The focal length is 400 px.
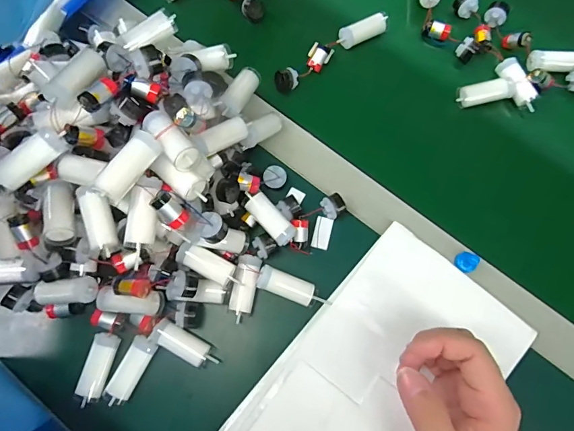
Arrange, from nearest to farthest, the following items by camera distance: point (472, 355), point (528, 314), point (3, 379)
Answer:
point (472, 355), point (3, 379), point (528, 314)

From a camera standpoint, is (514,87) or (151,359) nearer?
(151,359)

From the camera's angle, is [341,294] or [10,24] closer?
[10,24]

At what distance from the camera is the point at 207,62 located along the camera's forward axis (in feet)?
1.15

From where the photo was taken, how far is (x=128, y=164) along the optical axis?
26.4cm

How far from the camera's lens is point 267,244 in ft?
1.16

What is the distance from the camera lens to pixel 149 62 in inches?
11.46

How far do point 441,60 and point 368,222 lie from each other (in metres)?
0.21

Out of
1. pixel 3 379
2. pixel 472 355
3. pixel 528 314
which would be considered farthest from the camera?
pixel 528 314

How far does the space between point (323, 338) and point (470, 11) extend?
1.242ft

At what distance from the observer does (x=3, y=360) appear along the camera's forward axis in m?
0.34

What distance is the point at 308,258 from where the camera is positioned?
0.37m

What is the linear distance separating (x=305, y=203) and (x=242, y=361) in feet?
0.50

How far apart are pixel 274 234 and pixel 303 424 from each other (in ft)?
0.52

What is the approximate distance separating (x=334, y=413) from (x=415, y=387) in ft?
0.34

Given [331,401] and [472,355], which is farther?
[331,401]

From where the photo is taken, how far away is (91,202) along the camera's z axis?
0.30 m

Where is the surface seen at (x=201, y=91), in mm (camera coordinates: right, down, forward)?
(-65, -95, 308)

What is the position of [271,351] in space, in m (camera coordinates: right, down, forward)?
(-0.013, 0.117, 0.346)

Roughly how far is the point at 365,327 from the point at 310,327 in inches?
1.90

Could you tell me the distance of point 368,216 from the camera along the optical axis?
0.38 m

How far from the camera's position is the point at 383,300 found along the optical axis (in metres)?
0.36

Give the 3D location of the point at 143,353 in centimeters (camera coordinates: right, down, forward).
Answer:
(-11.9, 11.4, 33.2)
